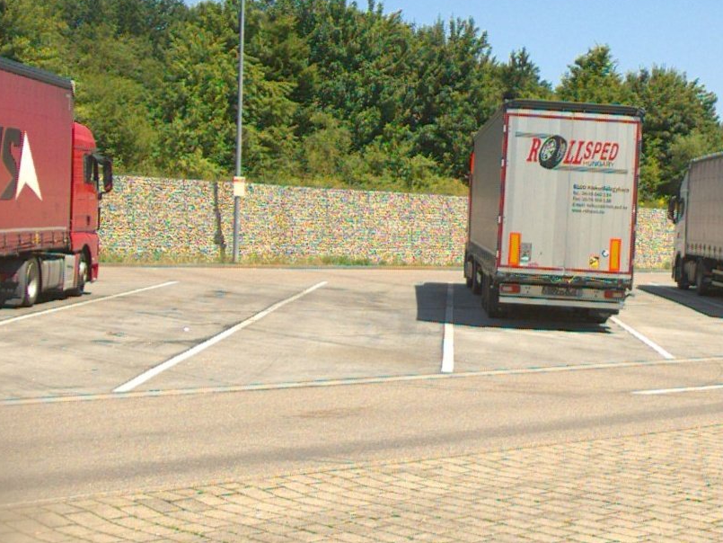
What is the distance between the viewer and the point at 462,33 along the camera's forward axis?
62.7 meters

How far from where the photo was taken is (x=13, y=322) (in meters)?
23.6

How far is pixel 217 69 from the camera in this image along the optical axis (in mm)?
51870

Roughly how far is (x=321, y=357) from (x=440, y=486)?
11567mm

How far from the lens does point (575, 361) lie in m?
20.9

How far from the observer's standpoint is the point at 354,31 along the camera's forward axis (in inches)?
2283

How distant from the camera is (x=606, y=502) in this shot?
26.7 ft

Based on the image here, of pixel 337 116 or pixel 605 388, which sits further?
pixel 337 116

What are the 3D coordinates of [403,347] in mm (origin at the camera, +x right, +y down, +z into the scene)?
(645, 1094, 21973)

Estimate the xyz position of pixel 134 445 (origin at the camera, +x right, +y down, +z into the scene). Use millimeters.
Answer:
(-1725, 1262, 11240)

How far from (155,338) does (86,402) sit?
274 inches

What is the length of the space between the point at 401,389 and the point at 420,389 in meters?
0.23

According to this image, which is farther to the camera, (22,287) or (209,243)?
(209,243)

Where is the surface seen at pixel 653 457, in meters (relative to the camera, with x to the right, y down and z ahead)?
(2.01, 1.22, 9.87)

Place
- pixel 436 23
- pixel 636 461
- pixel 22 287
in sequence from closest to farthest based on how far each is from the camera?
pixel 636 461, pixel 22 287, pixel 436 23

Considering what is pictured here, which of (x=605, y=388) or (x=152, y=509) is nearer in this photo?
(x=152, y=509)

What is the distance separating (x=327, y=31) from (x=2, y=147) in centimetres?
3400

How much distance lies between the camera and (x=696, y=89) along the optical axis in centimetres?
7034

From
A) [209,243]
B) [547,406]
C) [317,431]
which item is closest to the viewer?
[317,431]

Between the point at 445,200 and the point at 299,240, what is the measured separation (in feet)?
24.9

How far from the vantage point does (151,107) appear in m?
52.9

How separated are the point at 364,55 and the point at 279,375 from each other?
40.9m

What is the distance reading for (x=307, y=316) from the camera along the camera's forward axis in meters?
27.2
